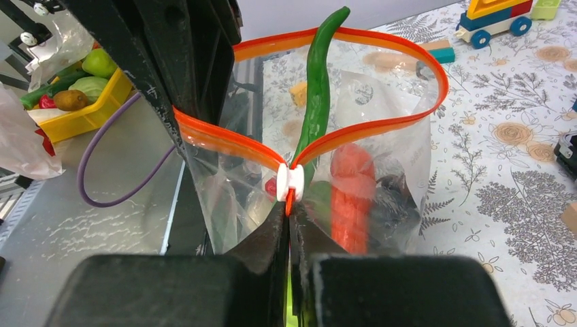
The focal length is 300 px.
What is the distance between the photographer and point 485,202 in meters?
0.319

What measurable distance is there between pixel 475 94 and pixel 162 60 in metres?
0.444

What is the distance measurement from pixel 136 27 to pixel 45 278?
48.1 centimetres

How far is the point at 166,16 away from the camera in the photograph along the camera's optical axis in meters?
0.121

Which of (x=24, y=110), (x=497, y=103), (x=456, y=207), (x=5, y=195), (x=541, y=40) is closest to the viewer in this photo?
(x=456, y=207)

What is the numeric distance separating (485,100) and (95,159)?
2.345ft

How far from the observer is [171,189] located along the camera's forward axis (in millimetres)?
477

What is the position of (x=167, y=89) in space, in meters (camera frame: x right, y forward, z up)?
(-0.058, 0.139, 0.037)

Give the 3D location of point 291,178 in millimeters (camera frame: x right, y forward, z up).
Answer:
(0, 120, -5)

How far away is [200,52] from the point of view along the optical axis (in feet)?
0.509

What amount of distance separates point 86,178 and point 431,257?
678 mm

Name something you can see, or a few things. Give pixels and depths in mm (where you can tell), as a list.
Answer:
- small white plastic slider (290, 182): 120 mm
- long green toy chilli (318, 89)

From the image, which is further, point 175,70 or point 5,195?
point 5,195

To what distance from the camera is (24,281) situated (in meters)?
0.438

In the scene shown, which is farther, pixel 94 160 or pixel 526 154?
pixel 94 160

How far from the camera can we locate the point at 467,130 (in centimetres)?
38.8

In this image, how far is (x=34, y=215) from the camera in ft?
1.771

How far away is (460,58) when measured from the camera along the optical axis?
487 mm
